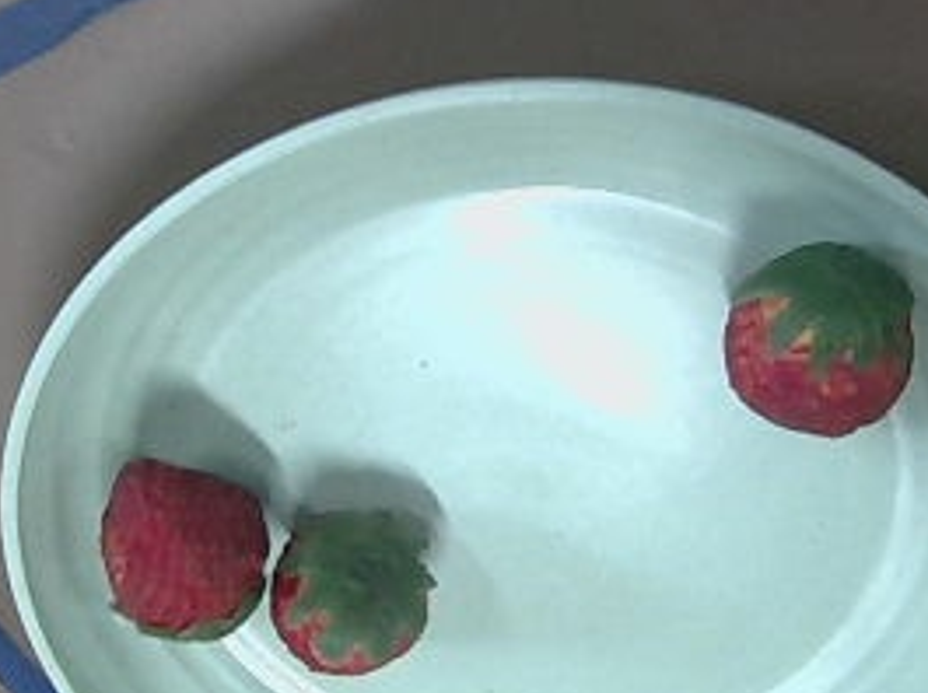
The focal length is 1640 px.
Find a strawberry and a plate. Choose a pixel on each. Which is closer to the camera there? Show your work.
Strawberry: at (817, 344), depth ≈ 25.9 cm
Plate: at (733, 645), depth ≈ 33.0 cm
Compare the depths: 25.9 < 33.0
Closer: strawberry
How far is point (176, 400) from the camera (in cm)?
29.9
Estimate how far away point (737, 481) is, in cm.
30.7
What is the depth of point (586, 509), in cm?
31.4
